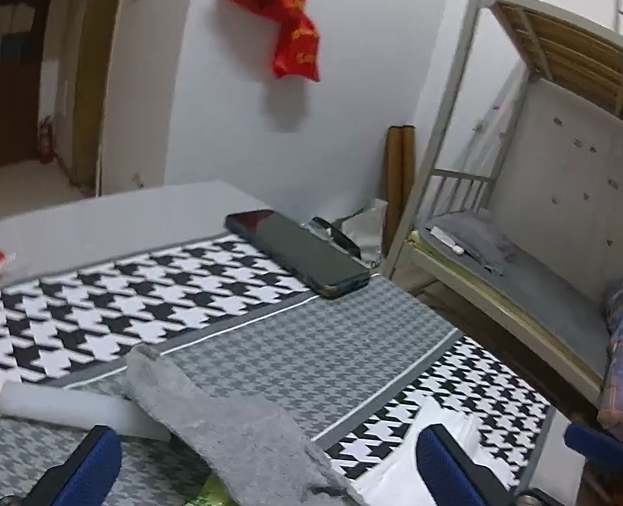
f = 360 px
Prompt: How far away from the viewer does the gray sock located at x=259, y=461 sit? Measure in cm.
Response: 11.9 centimeters.

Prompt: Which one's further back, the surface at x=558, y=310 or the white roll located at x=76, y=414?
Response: The surface at x=558, y=310.

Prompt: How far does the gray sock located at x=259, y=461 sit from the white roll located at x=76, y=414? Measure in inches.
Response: 4.3 inches.

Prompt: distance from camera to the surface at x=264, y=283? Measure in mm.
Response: 323 millimeters.

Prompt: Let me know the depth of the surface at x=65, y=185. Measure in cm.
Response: 229.7 centimeters.

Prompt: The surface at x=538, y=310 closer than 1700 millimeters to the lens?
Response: Yes.

